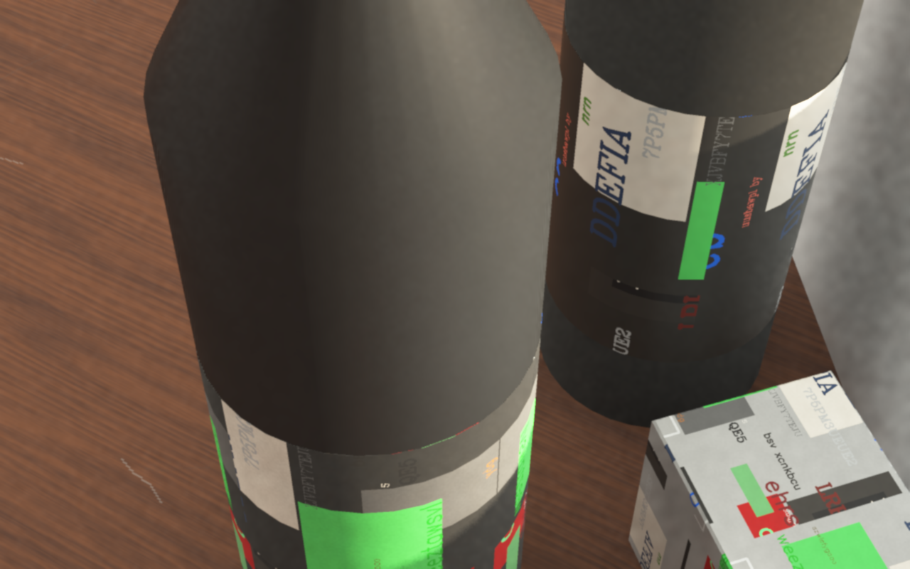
> In this picture, how far from the camera is the spot at pixel (677, 399)?
Around 0.506 metres.
> Let me know whether the spot at pixel (778, 321) is farther from the camera than 0.8 metres. Reply YES or NO.
NO.
> How much more remote from the camera is the spot at pixel (741, 548) than the spot at pixel (163, 104)?
Around 0.123 metres.
> Report the depth value at the spot at pixel (564, 518).
Around 0.493 metres.
> What's the depth of the spot at pixel (441, 294) in this frame?
Around 0.288 metres.
